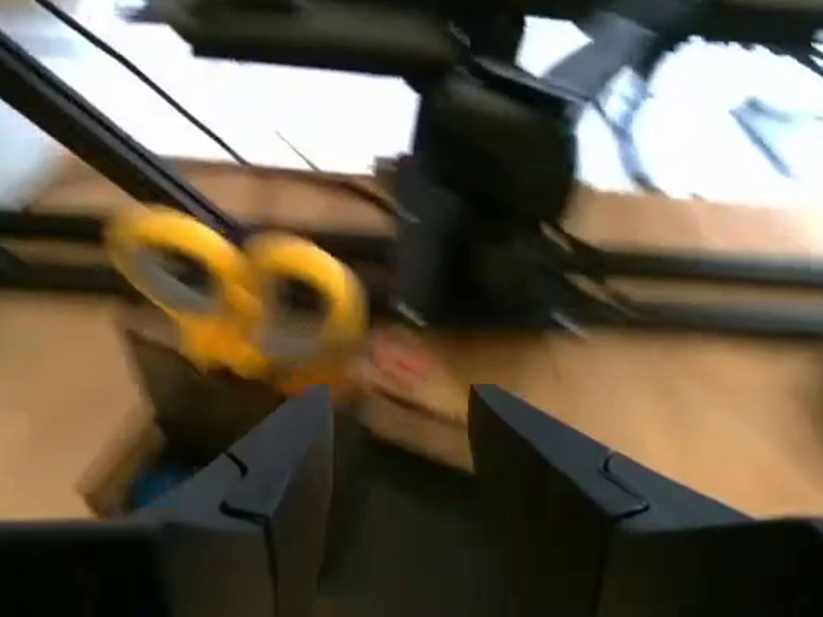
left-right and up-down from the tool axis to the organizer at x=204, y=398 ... 8 cm to the left and 7 cm down
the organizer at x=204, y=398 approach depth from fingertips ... 13 cm
